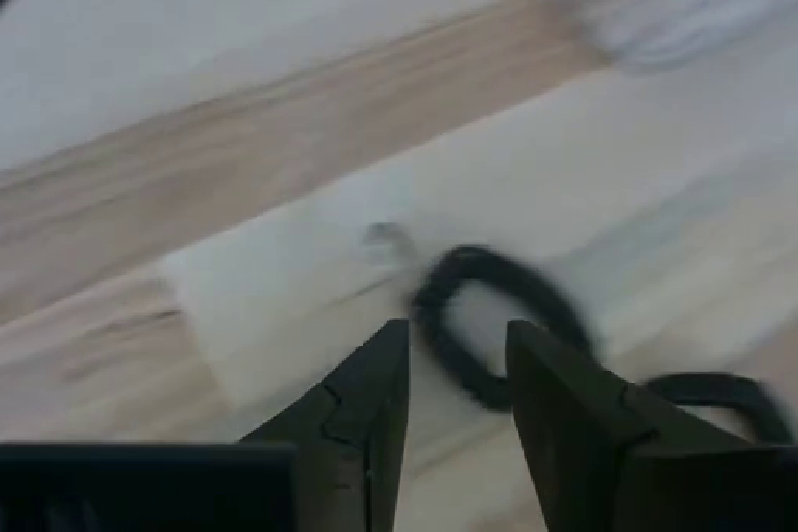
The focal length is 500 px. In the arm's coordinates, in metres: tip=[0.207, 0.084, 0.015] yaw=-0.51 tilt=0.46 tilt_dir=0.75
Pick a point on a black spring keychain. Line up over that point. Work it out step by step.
Black spring keychain: pixel (471, 262)
Spot straight below the gripper: (433, 335)
Gap right in the picture ≈ 0.012 m
Gap up in the picture ≈ 0.020 m
Picture right, in the arm's axes = (cos(yaw), sin(yaw)) = (cos(-0.51), sin(-0.51)) = (0.873, -0.488)
Picture up, in the arm's axes = (-sin(yaw), cos(yaw)) = (0.488, 0.873)
Move = gap right · picture right + gap up · picture up = 0.012 · (0.873, -0.488) + 0.020 · (0.488, 0.873) = (0.020, 0.012) m
Goal = tip + move = (0.207, 0.084) + (0.020, 0.012) = (0.227, 0.096) m
Distance to move = √(0.020² + 0.012²) = 0.023 m
Already lined up (within 0.02 m)? 0.023 ≥ 0.02, so no
